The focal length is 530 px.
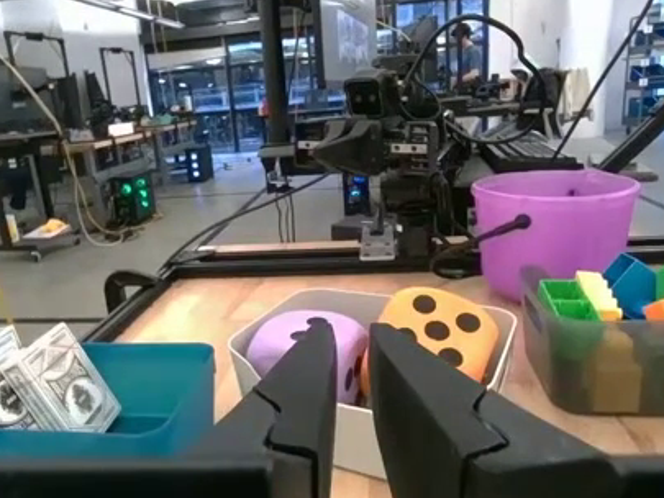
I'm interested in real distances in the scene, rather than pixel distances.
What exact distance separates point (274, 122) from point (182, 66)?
15.532ft

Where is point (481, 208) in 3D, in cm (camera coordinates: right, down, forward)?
(17.1, -4.7, 62.6)

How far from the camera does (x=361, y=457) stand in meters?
0.361

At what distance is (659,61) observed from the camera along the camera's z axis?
199.05 inches

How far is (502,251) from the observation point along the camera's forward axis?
609 millimetres

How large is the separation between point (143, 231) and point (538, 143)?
401.4 centimetres

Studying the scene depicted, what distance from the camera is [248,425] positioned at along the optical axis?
64 millimetres

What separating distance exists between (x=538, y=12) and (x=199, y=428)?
20.035 feet

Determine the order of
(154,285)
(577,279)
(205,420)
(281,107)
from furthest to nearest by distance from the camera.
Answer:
(281,107) → (154,285) → (577,279) → (205,420)

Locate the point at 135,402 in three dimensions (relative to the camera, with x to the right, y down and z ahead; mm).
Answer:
(-168, 131, 441)

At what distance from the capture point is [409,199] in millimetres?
755

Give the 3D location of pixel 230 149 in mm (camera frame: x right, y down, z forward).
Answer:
(-1095, -1062, 5628)

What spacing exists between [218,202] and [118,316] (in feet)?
14.923

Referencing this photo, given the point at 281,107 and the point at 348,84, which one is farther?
the point at 281,107

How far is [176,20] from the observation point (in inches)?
213.08

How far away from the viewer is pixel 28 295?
3.268m

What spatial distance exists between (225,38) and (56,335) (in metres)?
5.525

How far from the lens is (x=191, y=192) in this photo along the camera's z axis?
18.043ft

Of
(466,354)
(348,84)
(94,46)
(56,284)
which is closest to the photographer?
(466,354)

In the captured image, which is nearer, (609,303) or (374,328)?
(374,328)

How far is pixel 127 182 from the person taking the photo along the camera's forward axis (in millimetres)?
4649

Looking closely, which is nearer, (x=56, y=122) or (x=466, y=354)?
(x=466, y=354)

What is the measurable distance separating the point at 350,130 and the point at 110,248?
4063 millimetres
